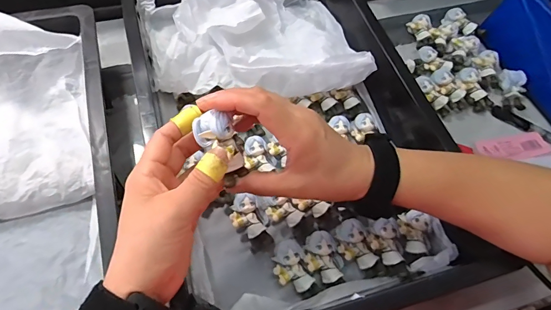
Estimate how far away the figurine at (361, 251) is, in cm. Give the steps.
Endpoints: (343, 220), (371, 277)
Real size ≈ 6.9 cm
Size in the image = √((371 − 343)² + (277 − 220)²) = 64 px
Focal length ≈ 360 px
Depth = focal length × real size ÷ size in the image = 360 × 6.9 ÷ 64 = 38.8 cm
